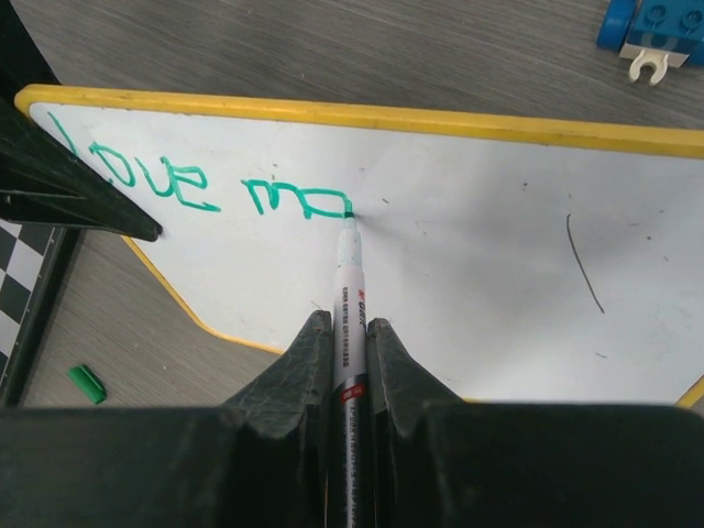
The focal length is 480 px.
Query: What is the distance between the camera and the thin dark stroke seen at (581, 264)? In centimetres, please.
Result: 16.3
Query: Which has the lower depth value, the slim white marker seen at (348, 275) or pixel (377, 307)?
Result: slim white marker seen at (348, 275)
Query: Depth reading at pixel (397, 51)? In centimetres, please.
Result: 32.5
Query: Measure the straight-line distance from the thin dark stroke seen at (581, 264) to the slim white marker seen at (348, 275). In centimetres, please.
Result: 8.2
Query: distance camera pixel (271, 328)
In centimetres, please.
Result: 31.2
